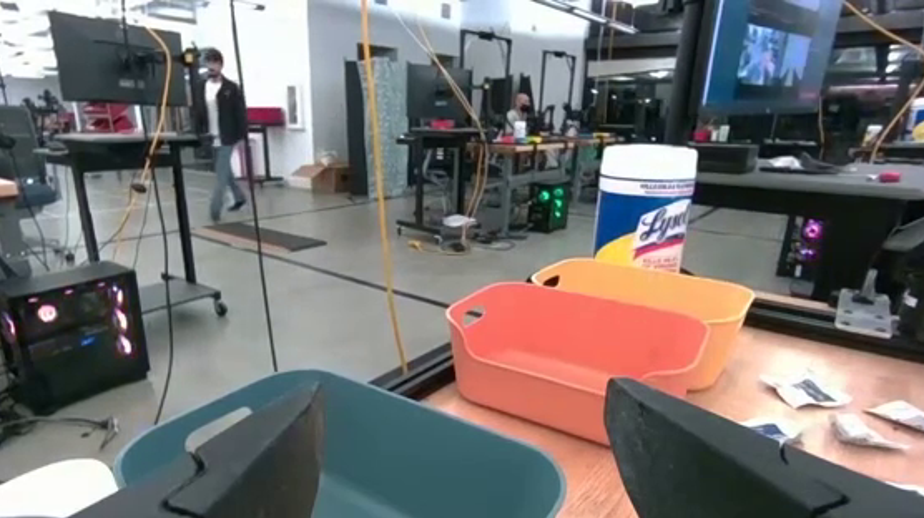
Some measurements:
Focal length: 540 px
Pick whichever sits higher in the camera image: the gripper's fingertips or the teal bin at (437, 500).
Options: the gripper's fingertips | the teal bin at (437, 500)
the gripper's fingertips

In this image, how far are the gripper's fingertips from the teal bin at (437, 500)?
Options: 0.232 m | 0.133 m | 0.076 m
0.232 m

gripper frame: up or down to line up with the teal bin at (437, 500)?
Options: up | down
down

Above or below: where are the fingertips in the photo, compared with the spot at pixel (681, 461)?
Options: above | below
above

